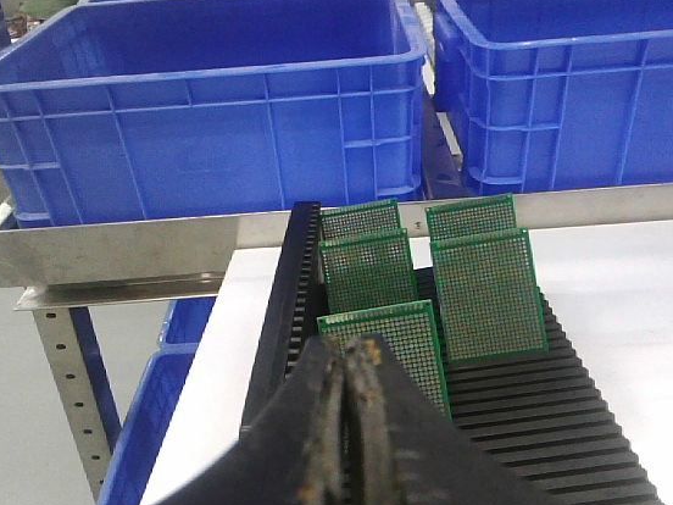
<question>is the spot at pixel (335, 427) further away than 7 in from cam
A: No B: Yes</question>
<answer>A</answer>
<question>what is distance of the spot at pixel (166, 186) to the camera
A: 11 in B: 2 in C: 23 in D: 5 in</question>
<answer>C</answer>
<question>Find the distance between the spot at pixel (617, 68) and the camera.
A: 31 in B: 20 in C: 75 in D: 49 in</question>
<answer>B</answer>
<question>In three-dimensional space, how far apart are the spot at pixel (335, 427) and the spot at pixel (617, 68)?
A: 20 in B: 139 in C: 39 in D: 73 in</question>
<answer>A</answer>
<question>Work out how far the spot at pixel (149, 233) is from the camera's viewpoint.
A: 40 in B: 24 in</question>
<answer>B</answer>
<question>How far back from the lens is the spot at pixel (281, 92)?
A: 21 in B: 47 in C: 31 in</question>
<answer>A</answer>
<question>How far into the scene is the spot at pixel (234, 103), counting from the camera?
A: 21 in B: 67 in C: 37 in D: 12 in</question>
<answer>A</answer>
